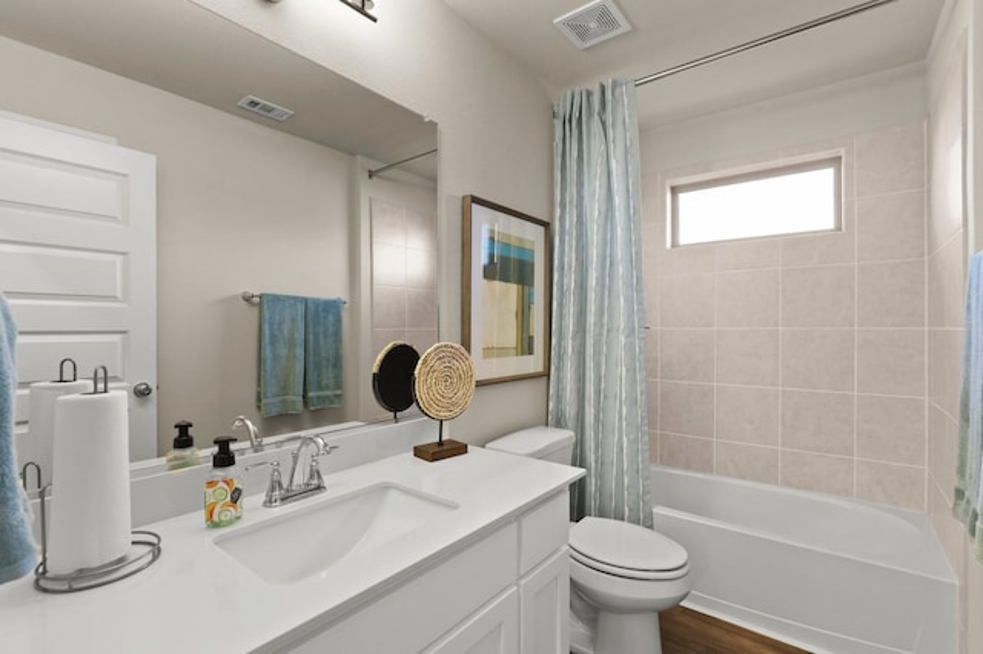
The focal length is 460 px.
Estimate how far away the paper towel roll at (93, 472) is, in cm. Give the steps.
Edge pixels: (89, 393), (89, 568)
Actual size ~ 28.0 cm
Size in the image = 568 - 393 = 175 px
Depth = focal length * actual size / size in the image = 460 * 28.0 / 175 = 73.6 cm
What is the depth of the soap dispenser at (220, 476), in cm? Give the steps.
Edge pixels: (223, 436), (223, 527)
Actual size ~ 19.1 cm
Size in the image = 527 - 436 = 91 px
Depth = focal length * actual size / size in the image = 460 * 19.1 / 91 = 96.5 cm
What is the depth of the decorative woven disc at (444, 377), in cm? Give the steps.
Edge pixels: (443, 342), (443, 422)
Actual size ~ 26.7 cm
Size in the image = 422 - 342 = 80 px
Depth = focal length * actual size / size in the image = 460 * 26.7 / 80 = 153.5 cm
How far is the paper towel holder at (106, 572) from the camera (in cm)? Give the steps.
Edge pixels: (40, 540), (162, 540)
Actual size ~ 19.6 cm
Size in the image = 162 - 40 = 122 px
Depth = focal length * actual size / size in the image = 460 * 19.6 / 122 = 73.9 cm
